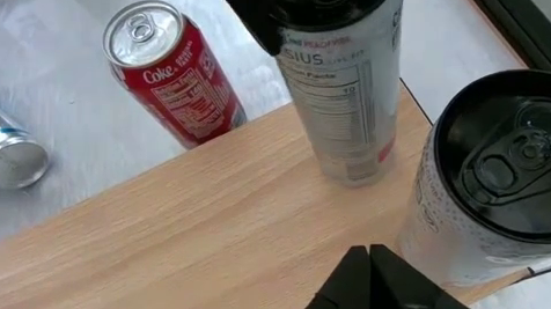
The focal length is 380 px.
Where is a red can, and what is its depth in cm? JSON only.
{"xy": [166, 68], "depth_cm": 23.7}
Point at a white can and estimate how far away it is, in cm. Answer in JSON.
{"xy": [523, 189], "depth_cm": 11.1}
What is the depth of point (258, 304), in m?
0.255
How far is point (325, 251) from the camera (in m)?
0.262
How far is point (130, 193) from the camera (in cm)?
28.7
